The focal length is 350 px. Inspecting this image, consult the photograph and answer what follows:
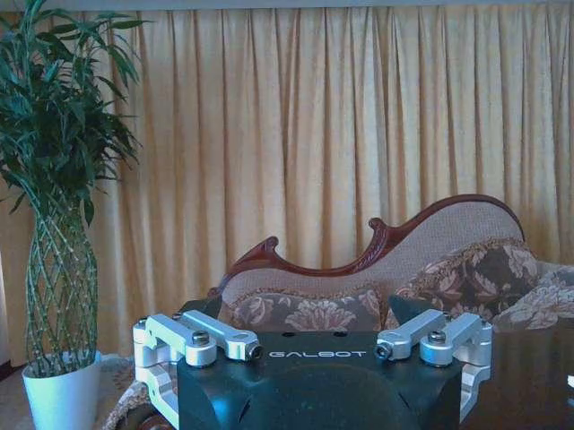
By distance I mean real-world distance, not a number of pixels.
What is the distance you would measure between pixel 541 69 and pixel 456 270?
1.801 metres

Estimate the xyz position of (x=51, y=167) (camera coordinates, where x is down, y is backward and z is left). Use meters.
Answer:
(-0.234, -1.592, 1.078)

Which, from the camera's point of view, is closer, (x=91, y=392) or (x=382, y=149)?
(x=91, y=392)

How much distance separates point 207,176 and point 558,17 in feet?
8.689

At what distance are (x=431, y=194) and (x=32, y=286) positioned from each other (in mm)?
2366

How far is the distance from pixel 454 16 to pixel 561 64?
0.826 meters

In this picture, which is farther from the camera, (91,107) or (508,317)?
(91,107)

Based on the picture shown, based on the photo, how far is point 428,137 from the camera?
7.982 ft

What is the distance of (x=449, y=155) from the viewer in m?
2.445

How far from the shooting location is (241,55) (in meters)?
2.335

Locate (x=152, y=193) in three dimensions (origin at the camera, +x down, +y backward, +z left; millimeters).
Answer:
(-170, -2344, 903)

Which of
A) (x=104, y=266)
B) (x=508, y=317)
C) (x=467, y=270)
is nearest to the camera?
(x=508, y=317)

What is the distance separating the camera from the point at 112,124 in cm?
172.8

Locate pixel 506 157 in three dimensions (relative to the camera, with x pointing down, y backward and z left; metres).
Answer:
(-0.434, -2.445, -1.516)

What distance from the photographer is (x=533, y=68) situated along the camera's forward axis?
7.995ft

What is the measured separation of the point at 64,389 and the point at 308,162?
5.995 feet

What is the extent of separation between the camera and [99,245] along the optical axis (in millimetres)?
2331

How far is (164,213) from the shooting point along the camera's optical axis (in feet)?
7.734

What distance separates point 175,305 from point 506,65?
2797 millimetres

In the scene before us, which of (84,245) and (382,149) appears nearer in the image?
(84,245)

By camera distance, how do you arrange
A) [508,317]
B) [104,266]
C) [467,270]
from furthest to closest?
[104,266], [467,270], [508,317]

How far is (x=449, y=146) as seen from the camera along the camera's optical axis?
244.2 centimetres

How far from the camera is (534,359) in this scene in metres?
0.581
